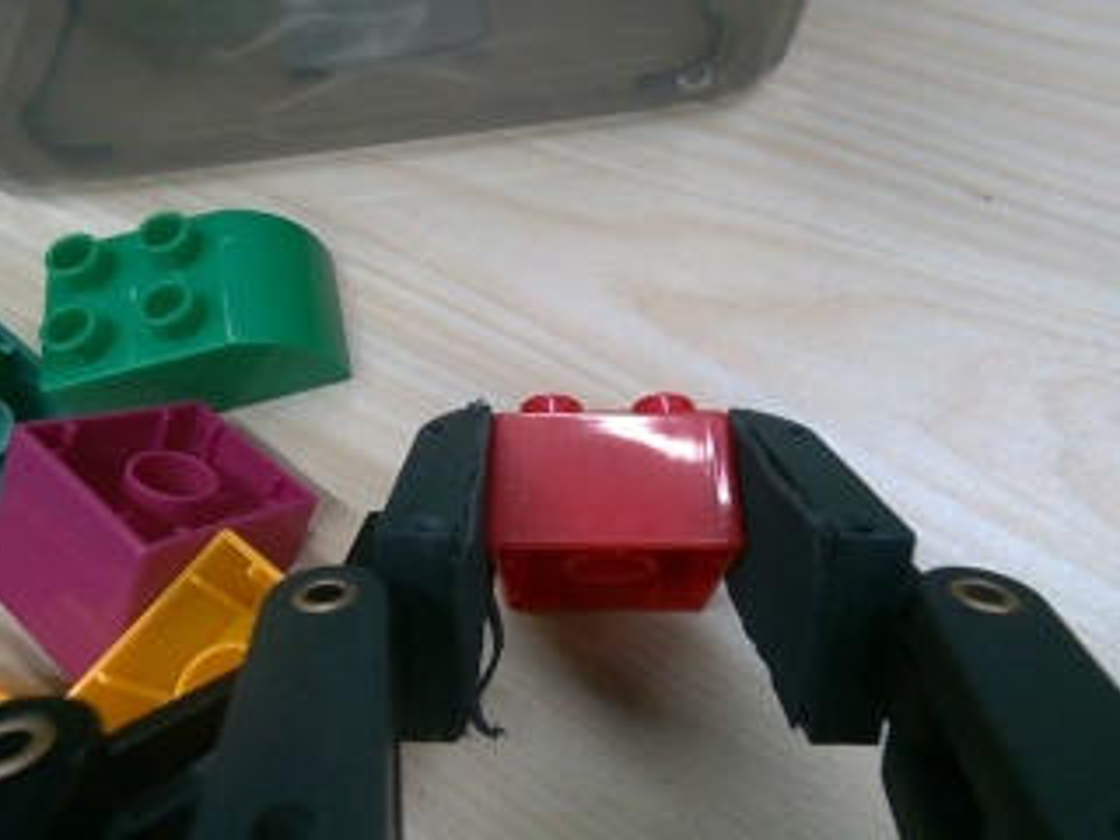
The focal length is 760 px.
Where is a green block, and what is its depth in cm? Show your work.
Location: (194, 306)
Opposite edges: (194, 218), (194, 397)
Size in pixels = 397 - 218 = 179 px
Real size: about 3.2 cm
Distance from the camera = focal length * real size / size in pixels = 760 * 3.2 / 179 = 13.6 cm
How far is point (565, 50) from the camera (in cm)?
15.4
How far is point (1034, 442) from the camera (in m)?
0.131
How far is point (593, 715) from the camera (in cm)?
11.4
